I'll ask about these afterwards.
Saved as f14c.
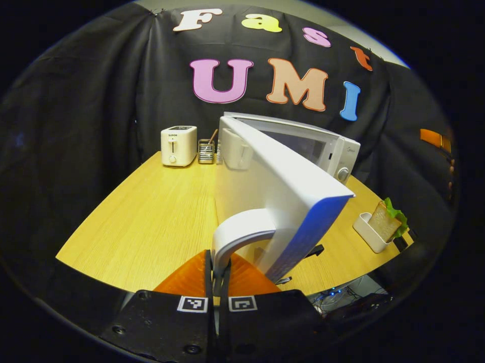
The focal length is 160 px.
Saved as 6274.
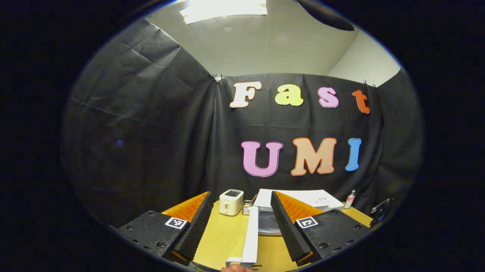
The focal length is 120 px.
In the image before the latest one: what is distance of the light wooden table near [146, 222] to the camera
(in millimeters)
Roughly 313 mm.
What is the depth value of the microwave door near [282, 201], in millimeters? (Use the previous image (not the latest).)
Roughly 92 mm.
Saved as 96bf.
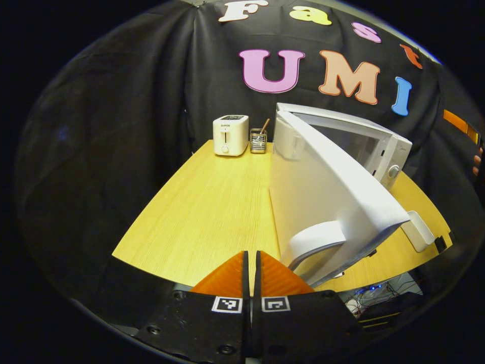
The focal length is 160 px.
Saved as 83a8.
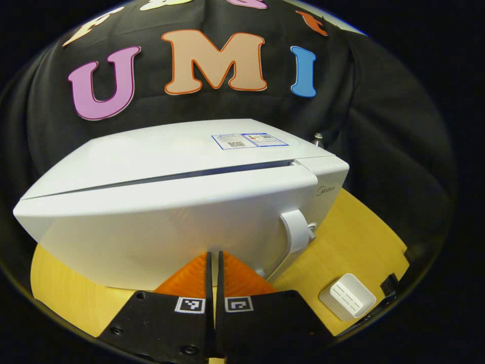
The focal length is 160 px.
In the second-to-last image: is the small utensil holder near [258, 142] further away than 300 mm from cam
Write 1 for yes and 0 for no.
1
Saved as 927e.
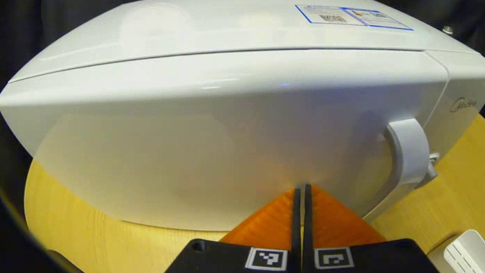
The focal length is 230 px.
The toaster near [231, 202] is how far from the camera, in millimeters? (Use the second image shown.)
Roughly 622 mm.
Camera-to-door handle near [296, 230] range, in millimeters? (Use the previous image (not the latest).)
Roughly 120 mm.
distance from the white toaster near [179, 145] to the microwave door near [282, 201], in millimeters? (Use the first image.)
Roughly 562 mm.
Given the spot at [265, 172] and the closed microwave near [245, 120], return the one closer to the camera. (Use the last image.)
The closed microwave near [245, 120].
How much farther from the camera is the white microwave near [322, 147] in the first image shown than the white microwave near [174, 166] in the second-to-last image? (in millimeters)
304 mm.
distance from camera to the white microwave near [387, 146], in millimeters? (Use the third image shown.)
Roughly 303 mm.
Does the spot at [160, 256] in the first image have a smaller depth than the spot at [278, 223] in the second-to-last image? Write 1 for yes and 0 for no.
0
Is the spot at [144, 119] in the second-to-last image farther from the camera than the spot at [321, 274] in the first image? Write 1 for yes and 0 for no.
1
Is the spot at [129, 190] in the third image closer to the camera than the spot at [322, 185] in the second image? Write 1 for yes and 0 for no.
1
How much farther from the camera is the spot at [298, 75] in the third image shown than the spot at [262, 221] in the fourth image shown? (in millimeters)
450 mm.
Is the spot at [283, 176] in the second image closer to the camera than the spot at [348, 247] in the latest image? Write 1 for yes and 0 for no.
0
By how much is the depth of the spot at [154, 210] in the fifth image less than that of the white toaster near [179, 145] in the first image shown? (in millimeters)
379 mm.
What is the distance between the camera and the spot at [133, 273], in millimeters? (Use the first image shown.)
Roughly 186 mm.
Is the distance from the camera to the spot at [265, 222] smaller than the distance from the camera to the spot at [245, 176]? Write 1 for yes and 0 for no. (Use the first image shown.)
1
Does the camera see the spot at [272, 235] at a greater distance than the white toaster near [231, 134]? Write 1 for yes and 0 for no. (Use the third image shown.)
0
